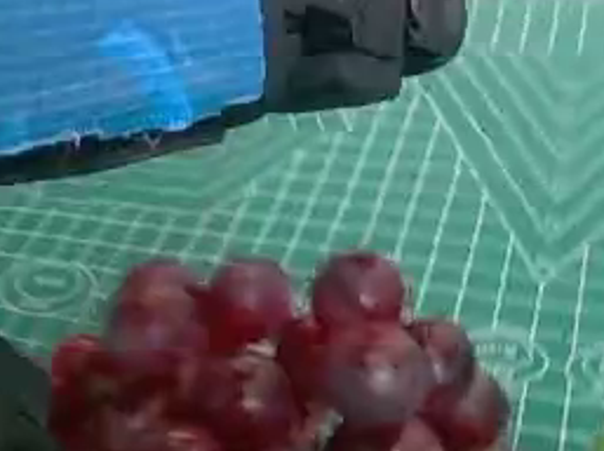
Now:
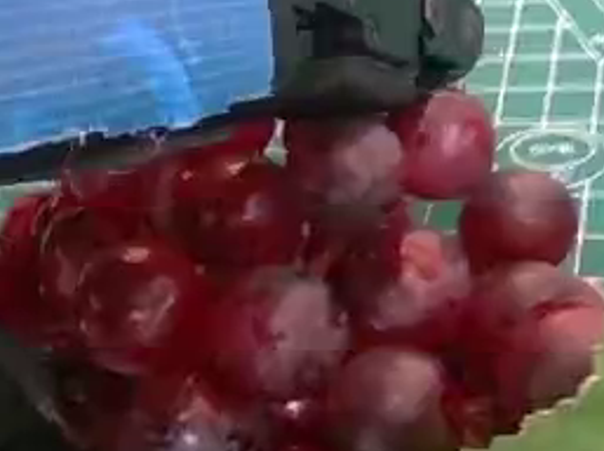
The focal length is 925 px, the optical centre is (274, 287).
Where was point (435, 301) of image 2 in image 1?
out of view
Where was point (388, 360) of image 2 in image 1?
out of view
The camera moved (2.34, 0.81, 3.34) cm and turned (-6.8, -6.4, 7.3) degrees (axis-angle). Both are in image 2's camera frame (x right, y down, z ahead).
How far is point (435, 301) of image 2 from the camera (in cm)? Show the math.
Match in image 1: out of view, so can't triangulate
Depth by eye ≈ 12.4 cm
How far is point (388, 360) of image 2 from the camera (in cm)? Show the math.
Match in image 1: out of view, so can't triangulate
Depth by eye ≈ 11.8 cm
